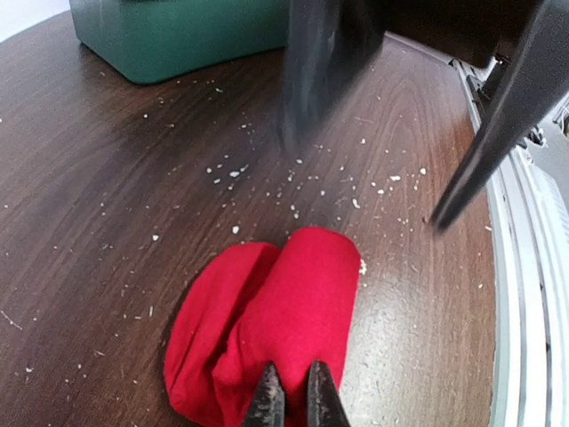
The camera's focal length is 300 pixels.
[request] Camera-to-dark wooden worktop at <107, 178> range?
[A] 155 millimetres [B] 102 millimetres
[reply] A
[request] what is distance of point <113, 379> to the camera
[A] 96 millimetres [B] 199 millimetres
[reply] A
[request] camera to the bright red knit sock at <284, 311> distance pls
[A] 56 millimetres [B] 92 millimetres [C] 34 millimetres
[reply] B
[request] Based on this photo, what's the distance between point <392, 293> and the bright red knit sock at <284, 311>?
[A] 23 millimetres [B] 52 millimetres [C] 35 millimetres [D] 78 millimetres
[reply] D
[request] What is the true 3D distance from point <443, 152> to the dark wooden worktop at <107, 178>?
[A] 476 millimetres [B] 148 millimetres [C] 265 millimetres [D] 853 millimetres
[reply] C
